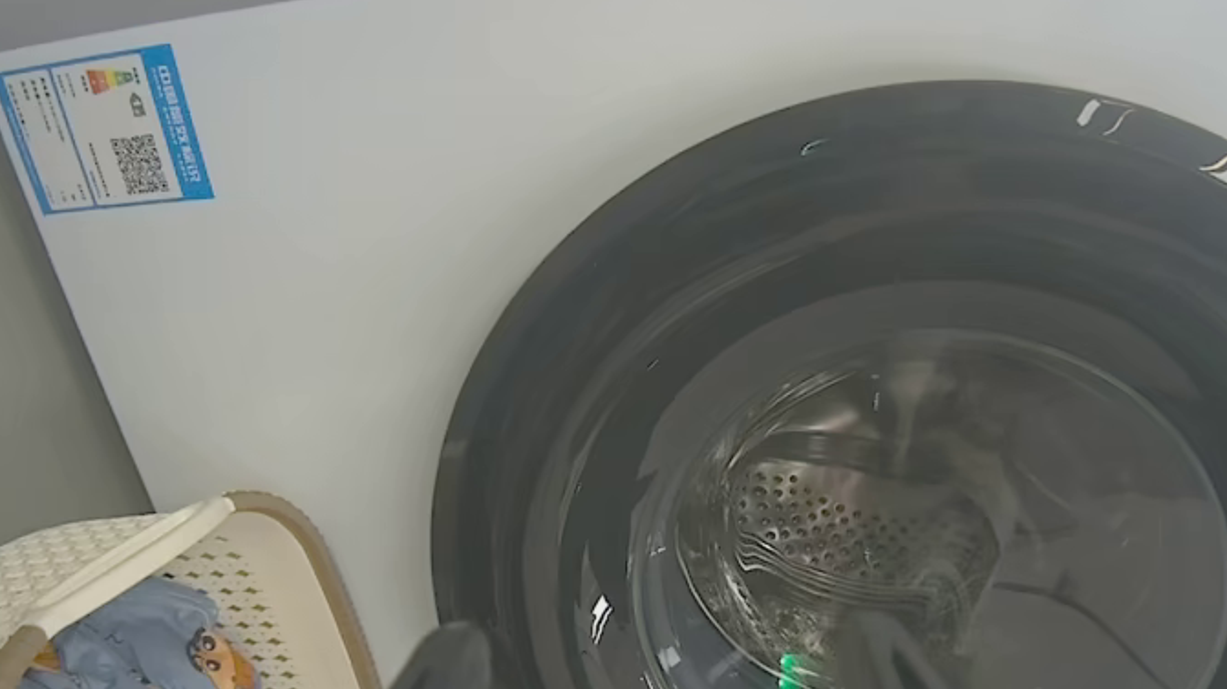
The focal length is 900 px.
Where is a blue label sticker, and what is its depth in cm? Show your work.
Pixel: (99, 116)
Edges: (88, 58), (115, 207)
Span in the image = √((115 - 88)² + (207 - 58)²) = 151 px
True span ≈ 6.3 cm
Depth = focal length × true span / span in the image = 900 × 6.3 / 151 = 37.5 cm
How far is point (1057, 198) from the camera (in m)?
0.314
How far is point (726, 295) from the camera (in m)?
0.358
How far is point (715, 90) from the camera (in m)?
0.336
